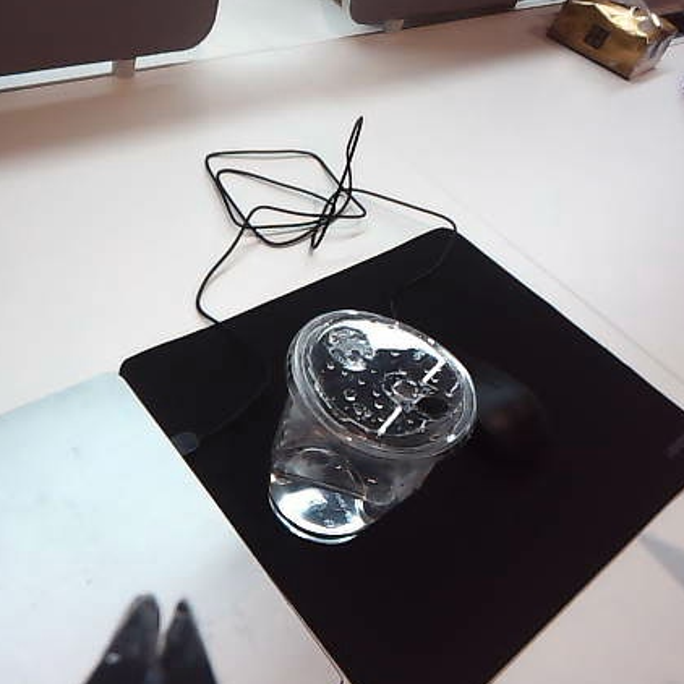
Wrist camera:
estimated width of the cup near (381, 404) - 8.7 centimetres
